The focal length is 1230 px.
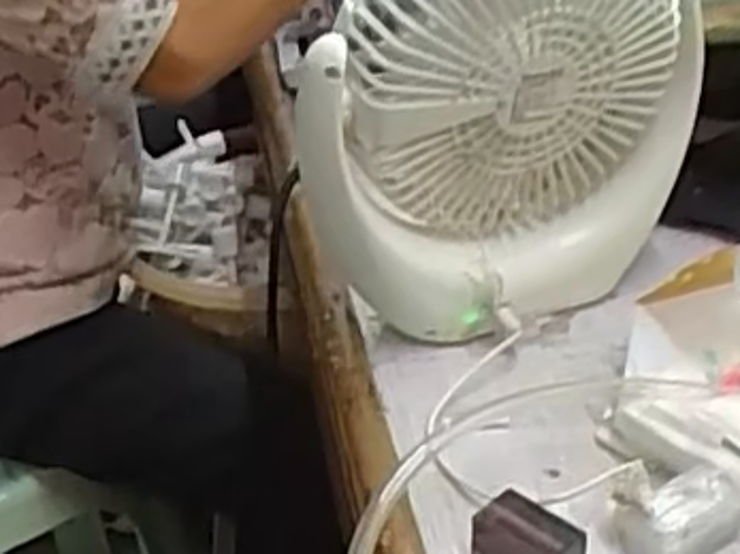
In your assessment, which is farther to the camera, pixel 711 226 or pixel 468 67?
pixel 711 226

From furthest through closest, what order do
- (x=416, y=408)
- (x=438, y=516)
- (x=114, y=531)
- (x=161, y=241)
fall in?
(x=114, y=531) > (x=161, y=241) > (x=416, y=408) > (x=438, y=516)

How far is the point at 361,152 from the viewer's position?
0.566 meters

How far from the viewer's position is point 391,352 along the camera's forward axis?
62.2 centimetres

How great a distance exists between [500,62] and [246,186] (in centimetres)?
51.5

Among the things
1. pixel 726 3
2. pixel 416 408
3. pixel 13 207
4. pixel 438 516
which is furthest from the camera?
pixel 13 207

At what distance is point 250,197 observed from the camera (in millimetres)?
1028

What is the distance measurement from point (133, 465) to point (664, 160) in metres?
0.521

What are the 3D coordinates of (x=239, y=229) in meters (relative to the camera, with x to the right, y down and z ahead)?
(-0.109, -0.040, 1.023)

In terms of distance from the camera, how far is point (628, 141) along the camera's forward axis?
62.8 cm

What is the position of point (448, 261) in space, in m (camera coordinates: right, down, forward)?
(0.039, -0.008, 0.611)

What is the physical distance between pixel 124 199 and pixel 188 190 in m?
0.087

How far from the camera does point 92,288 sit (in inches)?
36.54

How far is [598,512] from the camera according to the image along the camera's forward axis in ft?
1.670

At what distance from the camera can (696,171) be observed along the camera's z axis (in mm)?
718

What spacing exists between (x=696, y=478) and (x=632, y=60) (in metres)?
0.201

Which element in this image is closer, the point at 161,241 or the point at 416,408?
the point at 416,408

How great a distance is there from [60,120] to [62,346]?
0.583ft

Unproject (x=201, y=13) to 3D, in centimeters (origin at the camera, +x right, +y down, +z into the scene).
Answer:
(-10.1, -15.7, 72.2)

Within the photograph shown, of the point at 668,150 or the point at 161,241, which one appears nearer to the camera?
the point at 668,150

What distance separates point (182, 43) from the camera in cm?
73.6

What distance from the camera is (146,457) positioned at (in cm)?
95.7

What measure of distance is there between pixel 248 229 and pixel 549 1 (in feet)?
1.741
